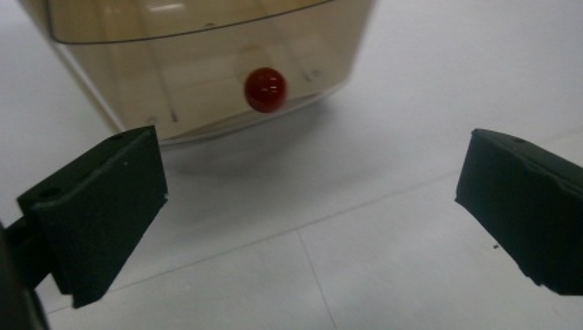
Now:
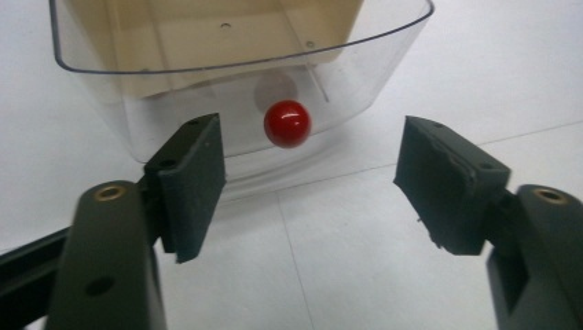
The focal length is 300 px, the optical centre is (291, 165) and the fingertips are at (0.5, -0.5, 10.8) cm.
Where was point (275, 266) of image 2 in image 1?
[307, 312]
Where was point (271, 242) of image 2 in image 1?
[298, 286]
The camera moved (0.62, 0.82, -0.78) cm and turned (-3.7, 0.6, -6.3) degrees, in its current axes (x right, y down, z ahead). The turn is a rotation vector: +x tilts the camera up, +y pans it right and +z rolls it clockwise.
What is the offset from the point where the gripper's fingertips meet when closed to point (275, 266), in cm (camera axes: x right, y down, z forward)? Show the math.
Match in image 1: (307, 312)
Lens distortion: small
Without the rotation = (307, 312) rotated by (3.7, -0.6, 6.3) degrees = (289, 289)
Shift in y = 289 − 266 = 23 px
Pixels from centre = 289 − 165 = 124 px
Depth = (focal length × move down − pixels from centre × move ahead) ÷ shift = (300 × 0.82 − 124 × (-0.78)) ÷ 23 = (246 − (-96.72)) ÷ 23 = 342.72 ÷ 23 = 14.9 cm
Right of the camera = (x − centre x) × depth ÷ focal length = (275 − 291) × 14.9 ÷ 300 = -0.8 cm
Down from the camera = (y − centre y) × depth ÷ focal length = (266 − 165) × 14.9 ÷ 300 = 5.0 cm
Offset = (right, down, depth) − fingertips = (-0.8, 5.0, 14.9) − (0.5, -0.5, 10.8) = (-1.3, 5.5, 4.1) cm
Is that point where the fingertips would close? no
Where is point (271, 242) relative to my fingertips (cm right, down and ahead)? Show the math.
Match in image 1: (298, 286)
Lens distortion: small
Without the rotation = (298, 286) rotated by (3.7, -0.6, 6.3) degrees = (283, 264)
Shift in y = 264 − 242 = 22 px
Pixels from centre = 264 − 165 = 99 px
Depth = (focal length × move down − pixels from centre × move ahead) ÷ shift = (300 × 0.82 − 99 × (-0.78)) ÷ 22 = (246 − (-77.22)) ÷ 22 = 323.22 ÷ 22 = 14.7 cm
Right of the camera = (x − centre x) × depth ÷ focal length = (271 − 291) × 14.7 ÷ 300 = -1.0 cm
Down from the camera = (y − centre y) × depth ÷ focal length = (242 − 165) × 14.7 ÷ 300 = 3.8 cm
Offset = (right, down, depth) − fingertips = (-1.0, 3.8, 14.7) − (0.5, -0.5, 10.8) = (-1.5, 4.3, 3.9) cm
Is that point where the fingertips would close? no
